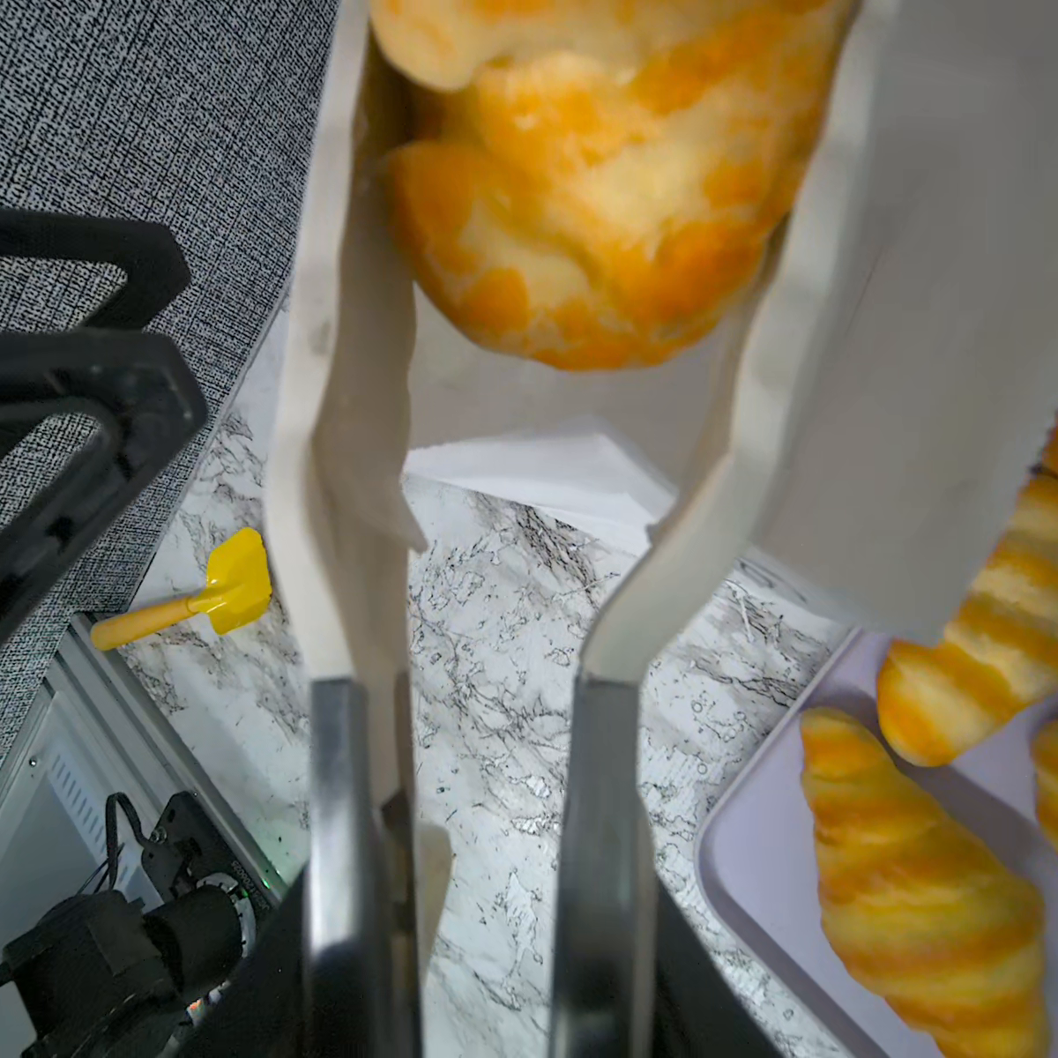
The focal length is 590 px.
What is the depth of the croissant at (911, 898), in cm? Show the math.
Actual size ≈ 7.7 cm
Edge pixels: (846, 968), (972, 834)
Size in the image = √((972 − 846)² + (968 − 834)²) = 184 px
Distance = focal length × actual size / size in the image = 590 × 7.7 / 184 = 24.7 cm
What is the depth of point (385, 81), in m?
0.074
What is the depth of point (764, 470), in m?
0.061
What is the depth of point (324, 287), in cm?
6.8
